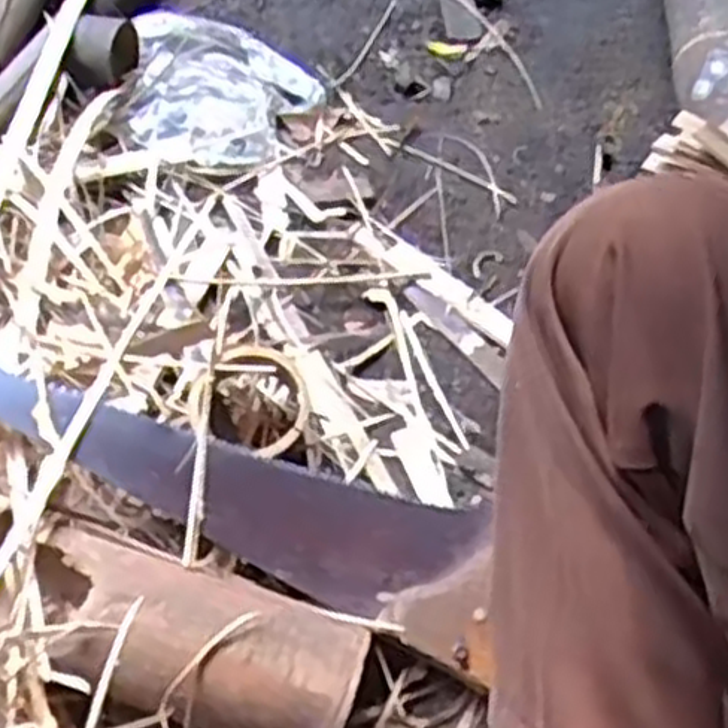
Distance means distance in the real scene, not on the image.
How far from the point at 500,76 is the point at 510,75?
0.013m

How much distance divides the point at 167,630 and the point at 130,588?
0.034 meters

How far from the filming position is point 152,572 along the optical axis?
0.627 meters

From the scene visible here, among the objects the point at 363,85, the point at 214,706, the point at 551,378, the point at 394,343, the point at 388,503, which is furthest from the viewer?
the point at 363,85

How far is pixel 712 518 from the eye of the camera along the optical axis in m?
0.397

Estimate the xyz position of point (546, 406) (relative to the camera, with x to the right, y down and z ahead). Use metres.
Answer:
(0.080, 0.018, 0.452)

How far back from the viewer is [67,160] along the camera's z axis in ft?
2.811

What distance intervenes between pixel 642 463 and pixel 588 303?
66mm

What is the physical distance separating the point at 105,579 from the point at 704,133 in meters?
0.506

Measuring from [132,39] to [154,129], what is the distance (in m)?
0.098

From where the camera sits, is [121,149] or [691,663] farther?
[121,149]

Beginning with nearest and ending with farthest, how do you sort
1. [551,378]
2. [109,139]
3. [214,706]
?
[551,378], [214,706], [109,139]

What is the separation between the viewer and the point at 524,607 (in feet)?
1.659

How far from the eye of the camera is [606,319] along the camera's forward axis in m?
0.411

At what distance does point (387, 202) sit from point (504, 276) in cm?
12.8

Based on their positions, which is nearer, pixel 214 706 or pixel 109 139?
pixel 214 706

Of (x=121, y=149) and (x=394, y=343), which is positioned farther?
(x=121, y=149)

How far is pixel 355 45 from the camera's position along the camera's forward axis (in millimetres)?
1021

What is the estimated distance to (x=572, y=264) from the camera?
1.375 feet

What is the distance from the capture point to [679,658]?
17.57 inches

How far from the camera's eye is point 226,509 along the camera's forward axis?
0.660 m

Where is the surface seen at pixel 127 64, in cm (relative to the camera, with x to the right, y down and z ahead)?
(-22.1, -27.9, 92.5)

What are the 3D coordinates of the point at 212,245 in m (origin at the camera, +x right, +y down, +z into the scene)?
(-0.126, -0.099, 0.838)
